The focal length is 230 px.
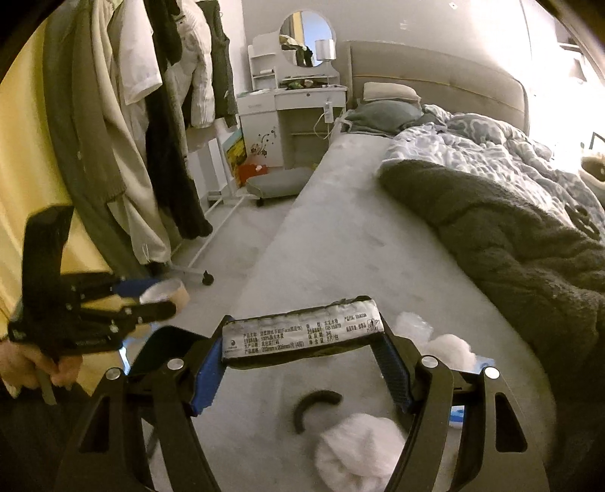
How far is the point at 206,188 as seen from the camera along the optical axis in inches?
54.63

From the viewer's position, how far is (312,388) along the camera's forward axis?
0.637 ft

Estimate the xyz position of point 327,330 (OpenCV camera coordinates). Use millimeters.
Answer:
(10, 31, 93)

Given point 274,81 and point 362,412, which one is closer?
point 362,412

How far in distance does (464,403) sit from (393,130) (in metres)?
1.135

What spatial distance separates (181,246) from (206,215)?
0.938ft

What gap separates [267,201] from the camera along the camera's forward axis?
55.40 inches

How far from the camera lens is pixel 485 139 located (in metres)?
0.854

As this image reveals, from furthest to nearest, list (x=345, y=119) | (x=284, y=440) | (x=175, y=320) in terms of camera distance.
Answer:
(x=345, y=119) > (x=175, y=320) > (x=284, y=440)

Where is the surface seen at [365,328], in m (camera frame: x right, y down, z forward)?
(0.026, 0.031, 0.093)

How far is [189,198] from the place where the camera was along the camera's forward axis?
2.025 feet

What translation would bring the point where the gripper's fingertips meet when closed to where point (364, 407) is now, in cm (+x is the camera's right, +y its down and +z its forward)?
(5.5, 10.1, 4.4)

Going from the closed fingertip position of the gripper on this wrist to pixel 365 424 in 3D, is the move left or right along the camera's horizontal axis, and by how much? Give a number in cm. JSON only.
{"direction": "right", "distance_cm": 4.6}

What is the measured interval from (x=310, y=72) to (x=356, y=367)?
1875mm

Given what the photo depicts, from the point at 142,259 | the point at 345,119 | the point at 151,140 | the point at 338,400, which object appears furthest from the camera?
the point at 345,119

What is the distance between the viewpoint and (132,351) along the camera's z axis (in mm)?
670

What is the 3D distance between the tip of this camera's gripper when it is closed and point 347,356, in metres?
0.118

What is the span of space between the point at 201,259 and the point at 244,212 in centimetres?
42.4

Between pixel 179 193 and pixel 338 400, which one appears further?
pixel 179 193

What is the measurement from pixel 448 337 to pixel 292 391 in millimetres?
151

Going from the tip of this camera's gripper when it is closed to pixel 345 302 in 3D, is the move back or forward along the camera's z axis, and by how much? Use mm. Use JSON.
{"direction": "back", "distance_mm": 29}

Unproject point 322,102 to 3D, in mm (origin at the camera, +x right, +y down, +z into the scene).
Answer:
(126, -1002, 1288)

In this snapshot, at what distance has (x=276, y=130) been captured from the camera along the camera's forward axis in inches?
58.46

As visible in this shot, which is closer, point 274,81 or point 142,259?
point 142,259

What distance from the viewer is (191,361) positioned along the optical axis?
0.074 m

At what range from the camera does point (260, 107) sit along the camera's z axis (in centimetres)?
136.4

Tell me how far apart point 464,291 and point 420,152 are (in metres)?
0.537
